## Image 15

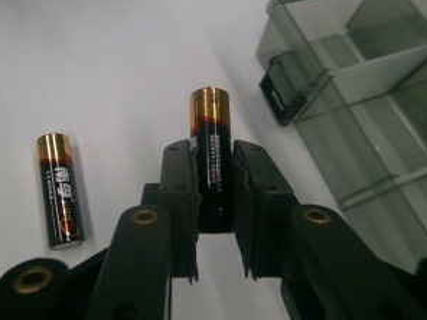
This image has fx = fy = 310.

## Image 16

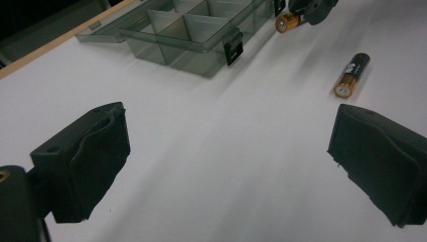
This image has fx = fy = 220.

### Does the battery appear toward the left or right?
right

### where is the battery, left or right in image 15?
left

